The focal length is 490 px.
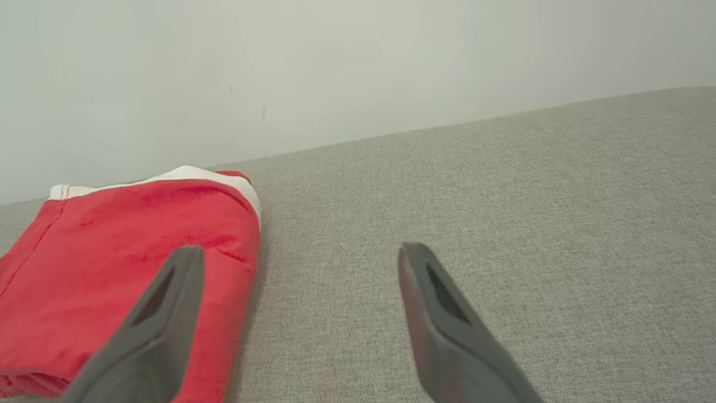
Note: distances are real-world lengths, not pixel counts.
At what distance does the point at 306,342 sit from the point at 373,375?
1.63 inches

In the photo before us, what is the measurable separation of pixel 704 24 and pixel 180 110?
62.9 cm

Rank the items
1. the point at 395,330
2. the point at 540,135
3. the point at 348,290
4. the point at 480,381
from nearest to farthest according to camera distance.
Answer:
the point at 480,381 → the point at 395,330 → the point at 348,290 → the point at 540,135

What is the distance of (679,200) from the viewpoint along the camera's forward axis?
0.303 m

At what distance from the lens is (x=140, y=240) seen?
0.276 metres

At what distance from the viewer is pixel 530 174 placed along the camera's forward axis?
35.2 cm

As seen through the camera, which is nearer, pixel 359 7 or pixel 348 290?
pixel 348 290

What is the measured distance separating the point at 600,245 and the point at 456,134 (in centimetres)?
19.3

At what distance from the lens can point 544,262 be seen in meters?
0.272

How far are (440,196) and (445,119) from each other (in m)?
0.311

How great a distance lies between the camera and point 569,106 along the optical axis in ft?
1.547

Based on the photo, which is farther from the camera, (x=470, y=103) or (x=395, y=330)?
(x=470, y=103)

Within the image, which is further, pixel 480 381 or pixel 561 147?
pixel 561 147

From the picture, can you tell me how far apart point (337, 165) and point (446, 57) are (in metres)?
0.254

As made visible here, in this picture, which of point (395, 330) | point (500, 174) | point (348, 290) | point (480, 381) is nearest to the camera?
point (480, 381)

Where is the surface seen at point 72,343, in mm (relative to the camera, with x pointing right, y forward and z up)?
(-131, 206, -65)

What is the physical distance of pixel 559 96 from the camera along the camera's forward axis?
0.620 metres

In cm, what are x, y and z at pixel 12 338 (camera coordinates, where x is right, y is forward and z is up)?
(-16.7, 21.5, -6.6)

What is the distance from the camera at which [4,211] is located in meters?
0.491

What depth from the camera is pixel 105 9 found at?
1.916 feet

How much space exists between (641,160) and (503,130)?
11.6cm

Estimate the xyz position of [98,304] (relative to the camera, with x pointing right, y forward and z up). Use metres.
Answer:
(-0.134, 0.238, -0.053)

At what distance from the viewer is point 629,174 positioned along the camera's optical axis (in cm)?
33.4
